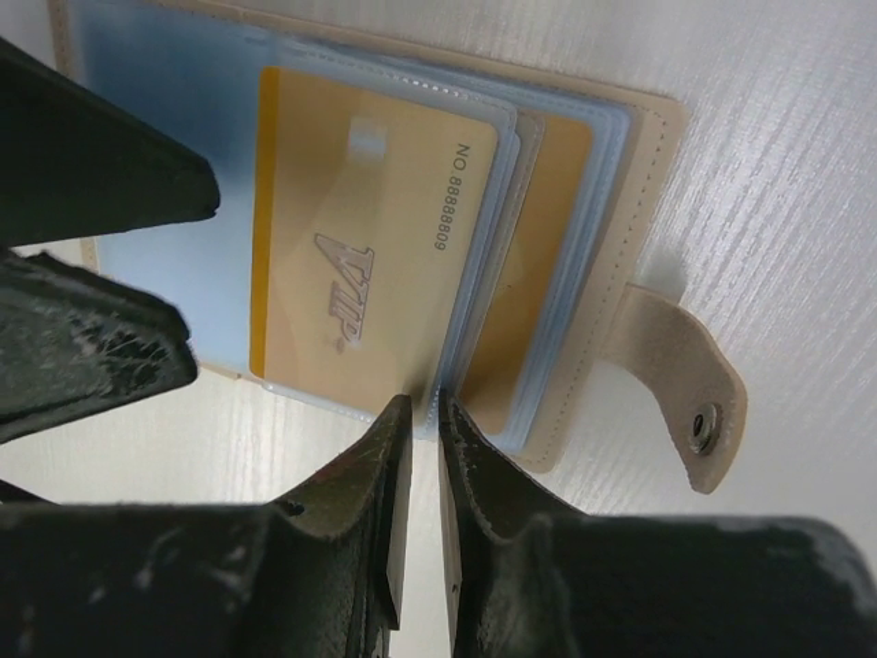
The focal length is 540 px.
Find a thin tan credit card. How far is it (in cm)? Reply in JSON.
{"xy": [373, 178], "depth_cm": 12.3}
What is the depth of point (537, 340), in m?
0.14
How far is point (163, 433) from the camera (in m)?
0.20
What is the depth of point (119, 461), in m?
0.22
